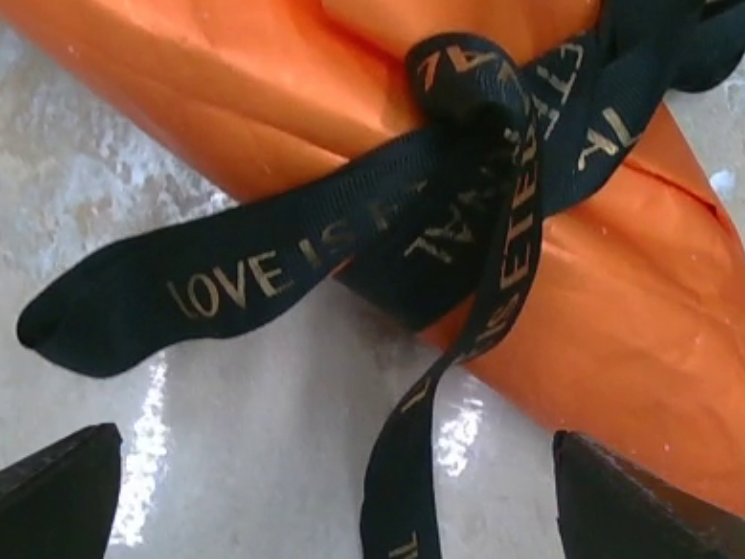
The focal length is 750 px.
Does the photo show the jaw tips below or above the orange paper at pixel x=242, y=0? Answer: In the photo, the jaw tips are below the orange paper at pixel x=242, y=0.
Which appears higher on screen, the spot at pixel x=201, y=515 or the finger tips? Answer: The finger tips are higher in the camera image.
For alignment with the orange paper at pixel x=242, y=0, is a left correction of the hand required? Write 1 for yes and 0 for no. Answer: 1
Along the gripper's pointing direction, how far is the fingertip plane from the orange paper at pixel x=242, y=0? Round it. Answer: Estimated 5 centimetres.
